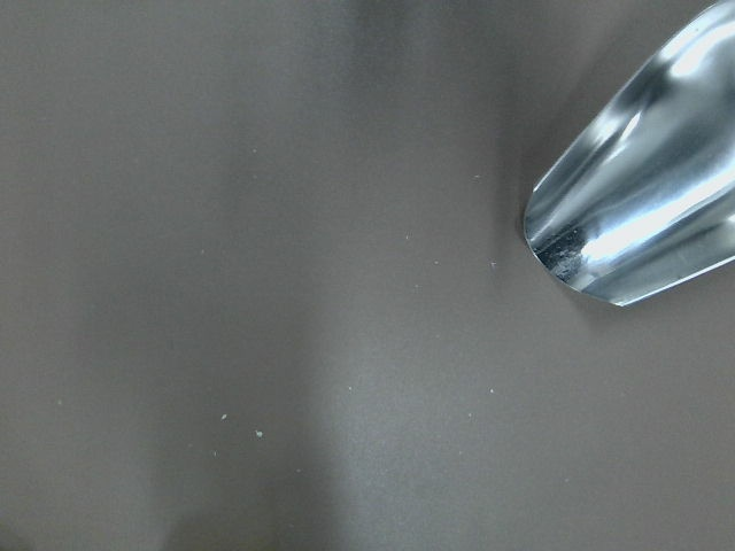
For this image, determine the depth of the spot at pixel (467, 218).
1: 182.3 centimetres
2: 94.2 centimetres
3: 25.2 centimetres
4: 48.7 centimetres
3

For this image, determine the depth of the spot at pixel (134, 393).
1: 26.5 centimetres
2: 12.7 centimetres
1

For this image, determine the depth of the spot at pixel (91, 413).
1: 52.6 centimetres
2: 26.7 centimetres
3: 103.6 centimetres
2

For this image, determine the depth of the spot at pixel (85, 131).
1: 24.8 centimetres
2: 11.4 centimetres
1

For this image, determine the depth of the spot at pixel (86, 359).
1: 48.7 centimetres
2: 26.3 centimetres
2

